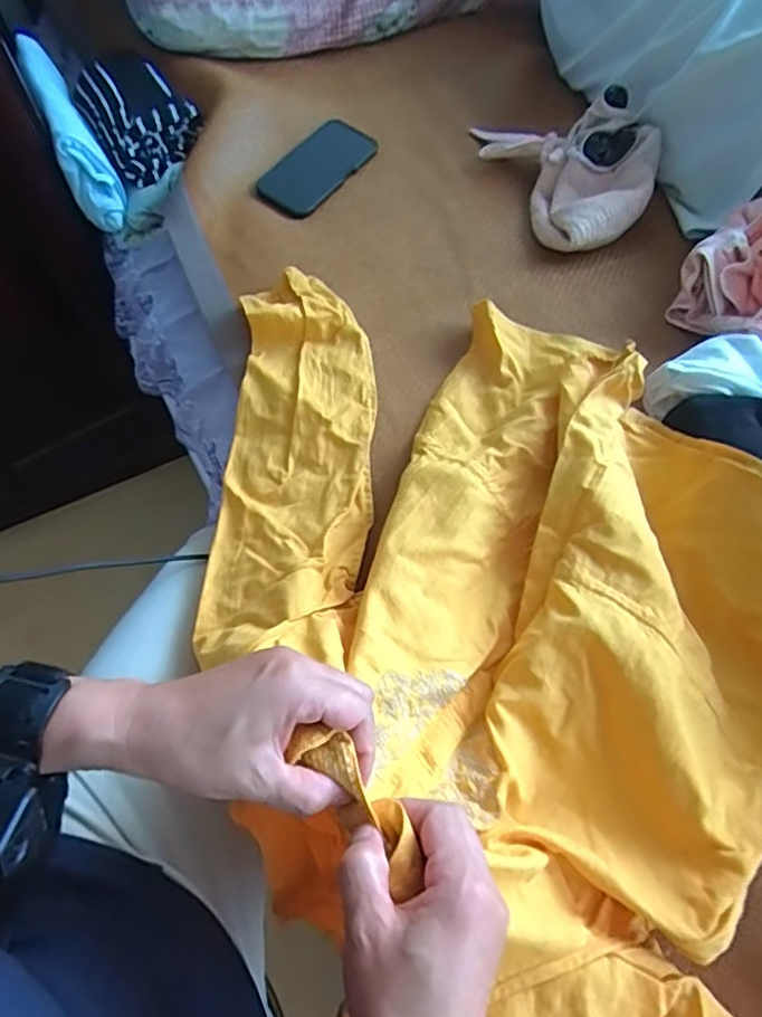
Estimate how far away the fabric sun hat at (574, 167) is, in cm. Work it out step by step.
Edges: (469, 132), (653, 192)
True size across the line of sight ≈ 23.6 cm
Size in pixels = √((653 - 469)² + (192 - 132)²) = 194 px
Focal length ≈ 640 px
Distance = focal length · true size / size in pixels = 640 · 23.6 / 194 = 77.9 cm
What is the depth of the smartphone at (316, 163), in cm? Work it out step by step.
Edges: (272, 208), (357, 129)
True size across the line of sight ≈ 14.8 cm
Size in pixels = √((357 - 272)² + (208 - 129)²) = 116 px
Distance = focal length · true size / size in pixels = 640 · 14.8 / 116 = 81.7 cm
